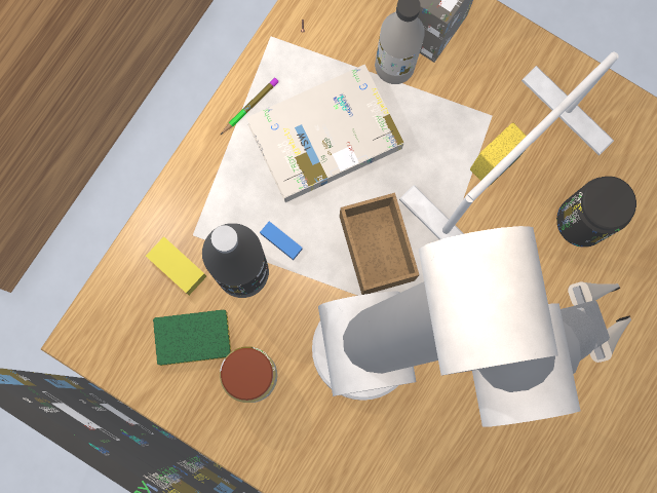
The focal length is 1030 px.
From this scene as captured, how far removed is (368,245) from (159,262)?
29.8cm

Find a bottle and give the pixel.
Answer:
(399, 43)

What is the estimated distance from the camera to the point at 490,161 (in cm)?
132.6

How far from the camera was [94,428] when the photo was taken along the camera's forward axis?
1.38 m

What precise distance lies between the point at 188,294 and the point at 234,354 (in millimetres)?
145

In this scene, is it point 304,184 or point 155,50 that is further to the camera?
point 155,50

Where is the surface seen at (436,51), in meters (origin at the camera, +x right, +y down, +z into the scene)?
(0.157, -0.282, 1.489)

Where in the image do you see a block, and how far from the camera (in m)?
(176,266), 1.447 m

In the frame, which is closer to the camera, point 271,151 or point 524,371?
point 524,371

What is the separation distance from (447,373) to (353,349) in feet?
1.11

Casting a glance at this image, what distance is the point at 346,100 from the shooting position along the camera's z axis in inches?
58.53

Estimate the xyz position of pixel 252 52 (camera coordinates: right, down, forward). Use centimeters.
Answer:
(-11.4, -28.8, 153.4)

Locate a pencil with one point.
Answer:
(250, 104)

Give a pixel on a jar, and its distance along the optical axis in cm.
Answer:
(248, 375), 136.1 cm

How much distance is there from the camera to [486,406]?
43.45 inches

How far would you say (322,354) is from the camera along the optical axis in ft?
4.70

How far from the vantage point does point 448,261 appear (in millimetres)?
910

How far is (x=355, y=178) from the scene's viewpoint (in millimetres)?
1506

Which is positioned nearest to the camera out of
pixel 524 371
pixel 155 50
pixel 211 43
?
pixel 524 371

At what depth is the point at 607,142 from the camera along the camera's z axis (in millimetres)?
1507

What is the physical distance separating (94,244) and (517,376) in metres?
1.48
